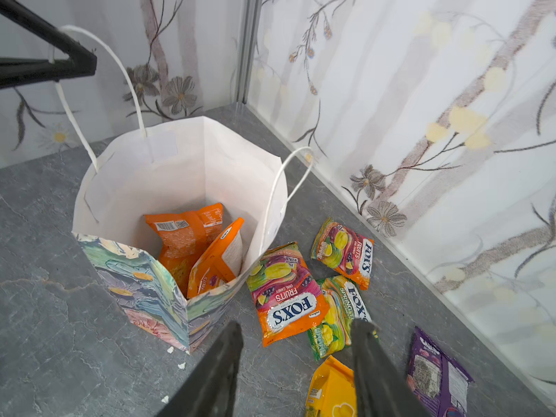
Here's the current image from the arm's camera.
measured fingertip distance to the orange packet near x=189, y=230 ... 293 millimetres
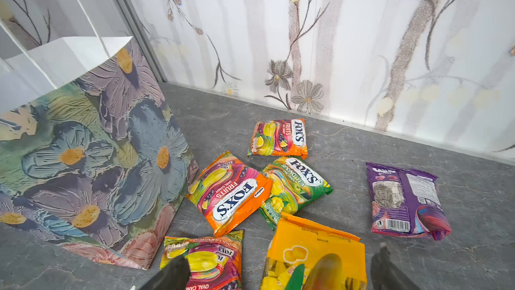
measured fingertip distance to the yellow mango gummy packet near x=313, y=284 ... 195 millimetres
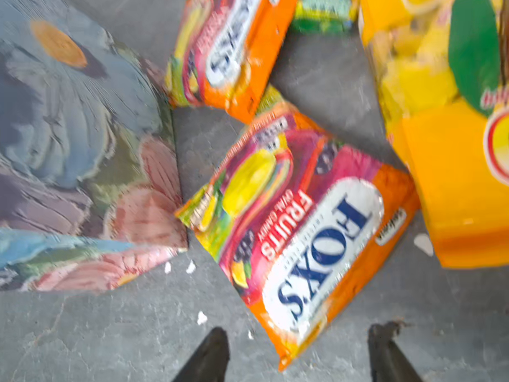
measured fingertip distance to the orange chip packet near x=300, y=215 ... 86 millimetres
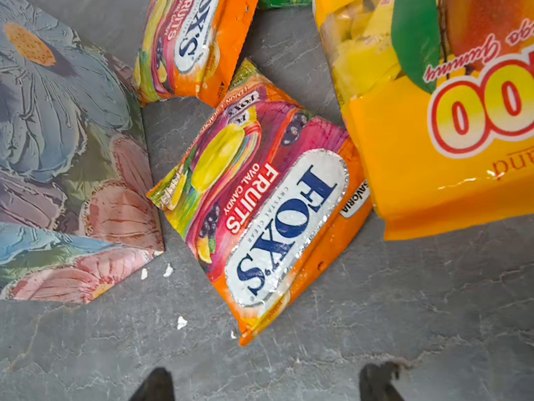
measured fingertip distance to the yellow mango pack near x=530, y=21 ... 154 millimetres
